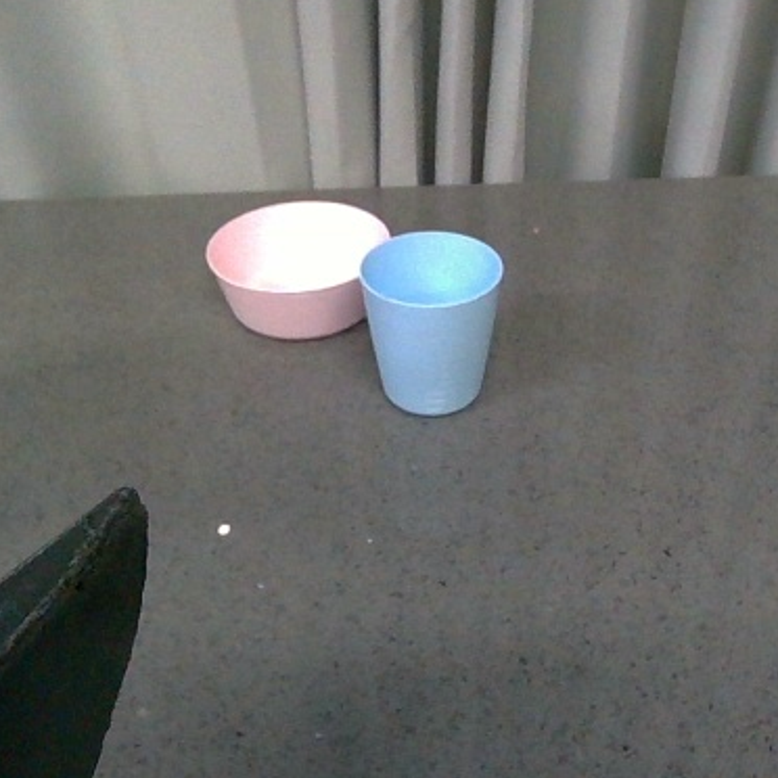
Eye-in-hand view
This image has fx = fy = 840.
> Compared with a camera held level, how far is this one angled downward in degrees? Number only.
38
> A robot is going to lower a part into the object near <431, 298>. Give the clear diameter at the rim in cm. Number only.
7.3
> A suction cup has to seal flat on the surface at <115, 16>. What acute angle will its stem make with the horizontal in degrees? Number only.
3
